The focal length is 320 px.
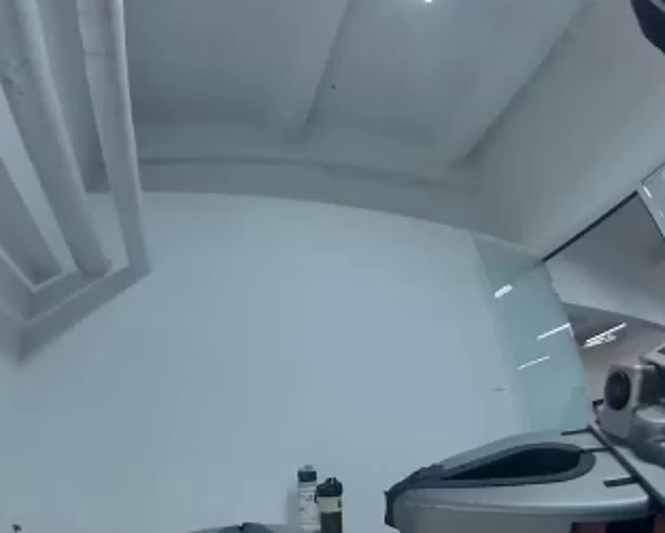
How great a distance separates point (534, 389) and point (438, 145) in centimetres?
212.2

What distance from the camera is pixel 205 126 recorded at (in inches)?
84.55

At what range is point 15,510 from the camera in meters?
0.520

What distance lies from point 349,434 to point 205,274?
93.2 centimetres

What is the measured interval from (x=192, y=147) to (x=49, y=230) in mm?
1213

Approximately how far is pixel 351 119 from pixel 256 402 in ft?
7.437

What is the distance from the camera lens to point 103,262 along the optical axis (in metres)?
1.143

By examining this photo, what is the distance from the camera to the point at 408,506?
11.4 centimetres

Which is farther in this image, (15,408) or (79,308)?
(79,308)

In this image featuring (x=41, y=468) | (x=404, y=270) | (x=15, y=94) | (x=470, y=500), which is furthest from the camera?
(x=404, y=270)

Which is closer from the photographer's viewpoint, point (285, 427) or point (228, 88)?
point (285, 427)

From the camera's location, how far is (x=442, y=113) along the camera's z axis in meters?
2.709

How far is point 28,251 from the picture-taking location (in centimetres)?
95.4

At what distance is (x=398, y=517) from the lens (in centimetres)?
11.8

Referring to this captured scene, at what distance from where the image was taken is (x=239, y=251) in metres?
1.492

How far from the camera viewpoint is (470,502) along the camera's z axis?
0.336 ft

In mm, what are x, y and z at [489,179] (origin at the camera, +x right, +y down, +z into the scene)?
(1357, -781, 2855)

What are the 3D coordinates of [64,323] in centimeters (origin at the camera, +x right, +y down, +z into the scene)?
(-106.2, 17.5, 98.7)

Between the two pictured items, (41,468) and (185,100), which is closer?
(41,468)

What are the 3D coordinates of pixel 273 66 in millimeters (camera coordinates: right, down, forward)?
(-319, -1320, 2034)

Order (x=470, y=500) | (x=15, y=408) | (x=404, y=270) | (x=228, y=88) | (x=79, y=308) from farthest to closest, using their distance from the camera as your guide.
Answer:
1. (x=228, y=88)
2. (x=404, y=270)
3. (x=79, y=308)
4. (x=15, y=408)
5. (x=470, y=500)

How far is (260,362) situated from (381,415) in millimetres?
577

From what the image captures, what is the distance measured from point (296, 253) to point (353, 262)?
310mm
